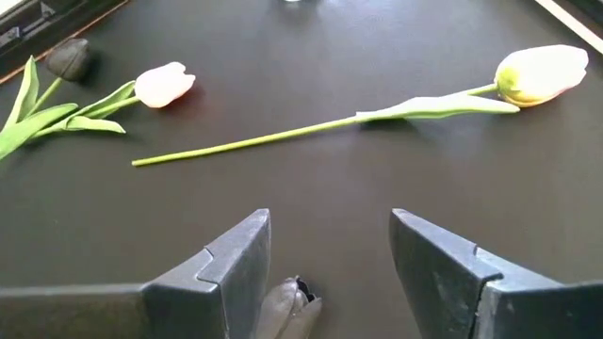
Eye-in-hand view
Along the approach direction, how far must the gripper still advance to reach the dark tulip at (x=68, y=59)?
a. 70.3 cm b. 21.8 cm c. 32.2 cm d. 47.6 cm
b.
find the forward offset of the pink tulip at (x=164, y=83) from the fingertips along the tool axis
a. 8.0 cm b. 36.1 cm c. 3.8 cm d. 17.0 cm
d.
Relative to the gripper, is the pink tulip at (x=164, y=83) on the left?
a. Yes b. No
a.
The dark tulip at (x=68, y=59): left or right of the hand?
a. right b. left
b.
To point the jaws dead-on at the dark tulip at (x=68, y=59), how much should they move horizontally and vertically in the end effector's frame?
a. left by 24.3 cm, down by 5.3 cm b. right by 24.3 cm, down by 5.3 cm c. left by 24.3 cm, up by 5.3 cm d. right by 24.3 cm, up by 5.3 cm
c.
